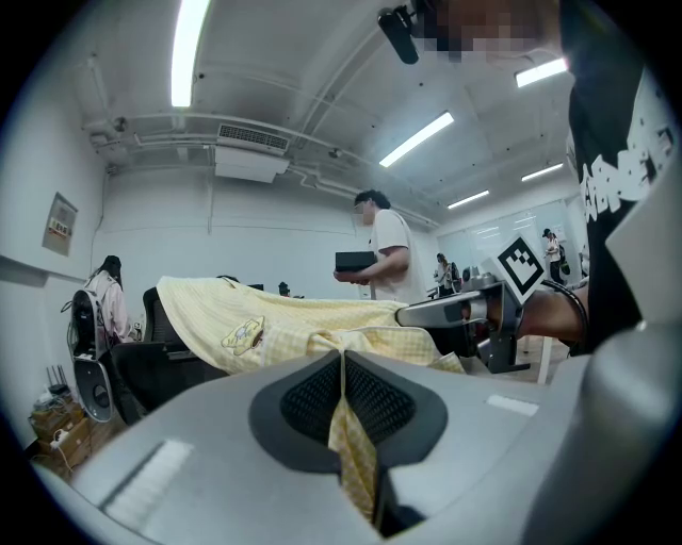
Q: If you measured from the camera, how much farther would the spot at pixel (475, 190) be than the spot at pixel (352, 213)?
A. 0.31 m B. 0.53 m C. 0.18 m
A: B.
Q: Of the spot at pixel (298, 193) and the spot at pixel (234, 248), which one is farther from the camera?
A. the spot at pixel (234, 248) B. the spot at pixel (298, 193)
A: B.
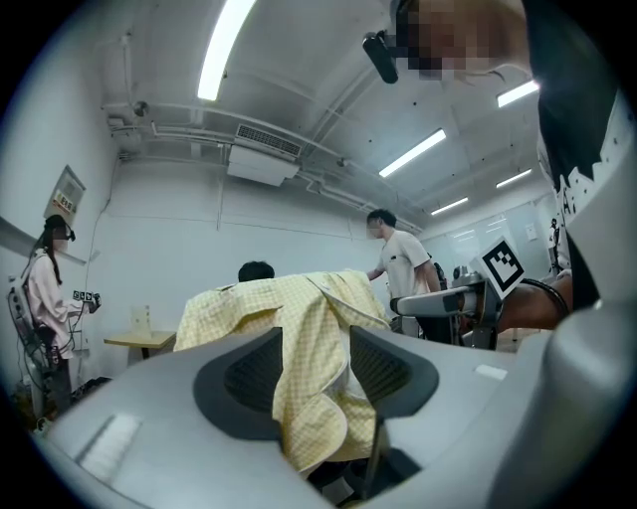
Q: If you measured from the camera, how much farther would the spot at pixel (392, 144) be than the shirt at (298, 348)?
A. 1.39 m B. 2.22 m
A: B.
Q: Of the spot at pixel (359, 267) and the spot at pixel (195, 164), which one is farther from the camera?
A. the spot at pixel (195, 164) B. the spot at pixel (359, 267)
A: B.
